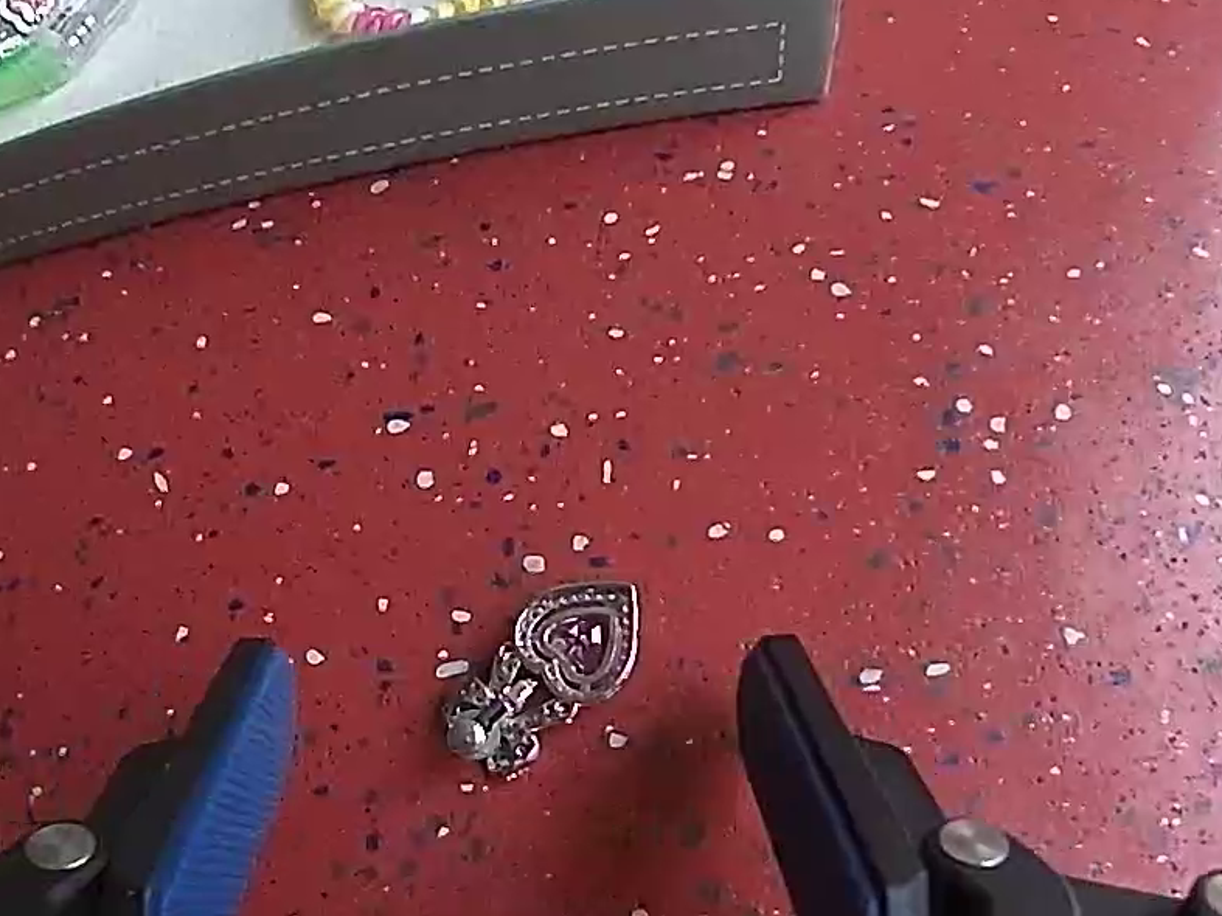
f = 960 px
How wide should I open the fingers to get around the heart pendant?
Roughly 0.015 m.
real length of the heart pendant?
It's 0.035 m long.
